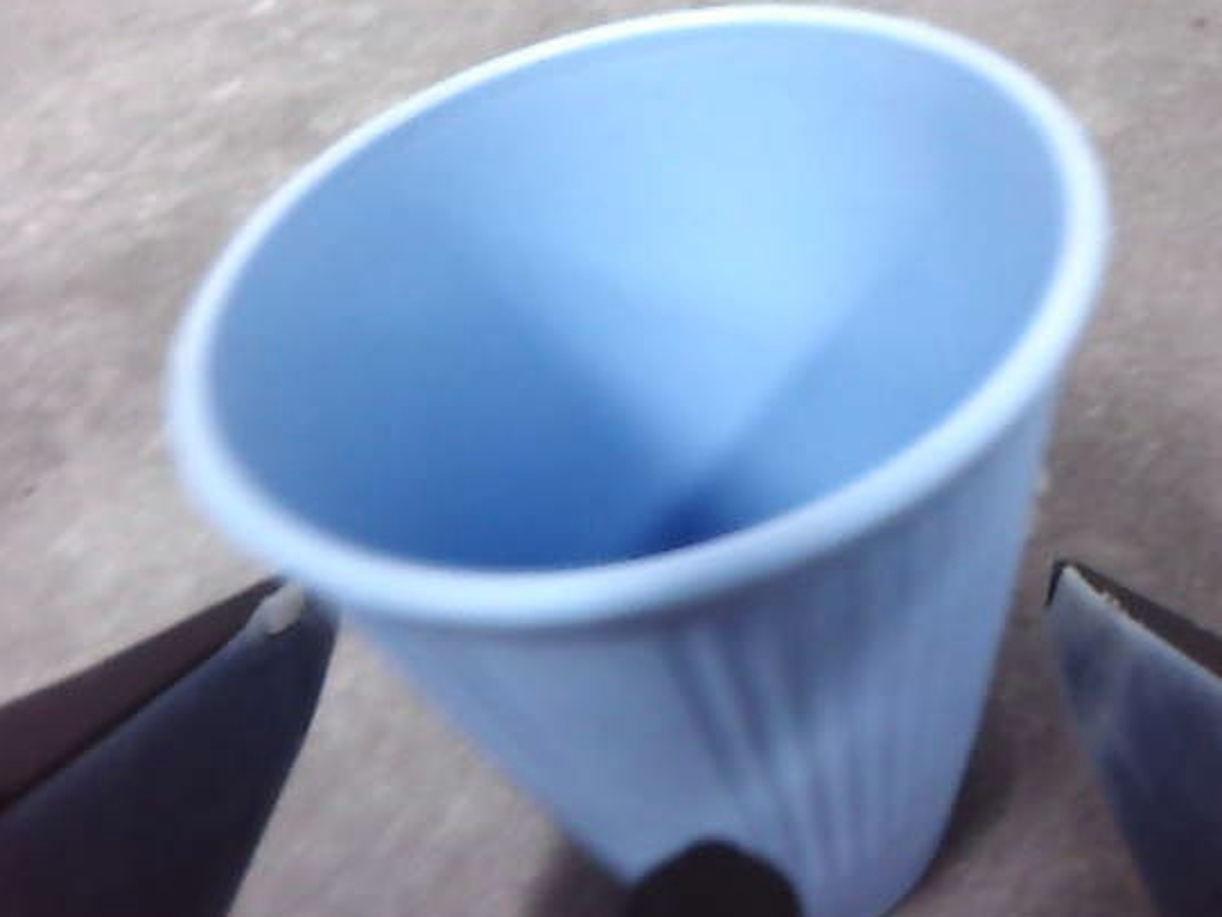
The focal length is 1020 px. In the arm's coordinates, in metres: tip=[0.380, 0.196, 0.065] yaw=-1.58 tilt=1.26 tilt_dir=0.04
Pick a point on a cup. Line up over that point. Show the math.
Cup: pixel (656, 414)
Going straight down, the gripper lands at: (740, 777)
Offset right in the image ~ -0.005 m
Offset up in the image ~ 0.028 m
Image right, in the arm's axes = (cos(yaw), sin(yaw)) = (cos(-1.58), sin(-1.58)) = (-0.009, -1.000)
Image up, in the arm's axes = (-sin(yaw), cos(yaw)) = (1.000, -0.009)
Move = offset right * image right + offset up * image up = -0.005 * (-0.009, -1.000) + 0.028 * (1.000, -0.009) = (0.028, 0.005) m
New position = tip + move = (0.380, 0.196) + (0.028, 0.005) = (0.408, 0.201) m
Length of the move = sqrt(0.028**2 + 0.005**2) = 0.028 m
Lined up before moving (within 0.02 m)? 0.028 >= 0.02, so no
